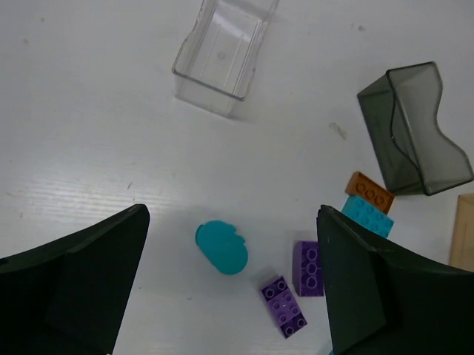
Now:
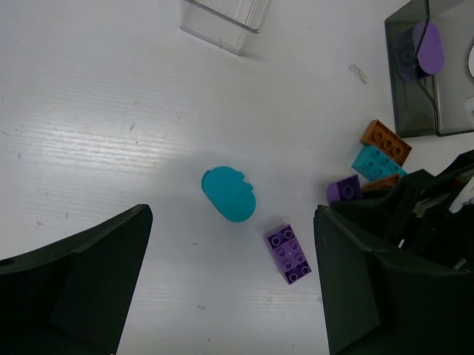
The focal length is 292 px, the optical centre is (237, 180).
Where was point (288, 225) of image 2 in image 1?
[281, 277]
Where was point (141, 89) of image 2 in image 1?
[139, 150]
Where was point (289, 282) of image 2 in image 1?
[286, 336]
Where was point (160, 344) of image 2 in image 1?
out of view
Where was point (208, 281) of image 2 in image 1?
[203, 338]
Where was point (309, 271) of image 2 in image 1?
[305, 323]
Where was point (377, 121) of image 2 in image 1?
[359, 173]
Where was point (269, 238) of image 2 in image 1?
[262, 290]
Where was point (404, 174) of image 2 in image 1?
[389, 221]
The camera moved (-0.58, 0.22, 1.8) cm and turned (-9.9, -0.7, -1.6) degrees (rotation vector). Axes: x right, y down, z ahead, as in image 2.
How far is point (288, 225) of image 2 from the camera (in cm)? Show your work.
In image 1: (281, 277)
Lens distortion: small
Corrected for the turn = (281, 277) rotated by (9.9, 0.7, 1.6) degrees = (281, 225)
Disparity in x = 281 − 288 = -7 px, too small to triangulate
Depth by eye ≈ 32.6 cm
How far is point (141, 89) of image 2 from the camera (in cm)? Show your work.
In image 1: (139, 150)
Lens distortion: small
Corrected for the turn = (139, 150) rotated by (9.9, 0.7, 1.6) degrees = (141, 95)
Disparity in y = 95 − 89 = 6 px, too small to triangulate
Depth by eye ≈ 30.4 cm
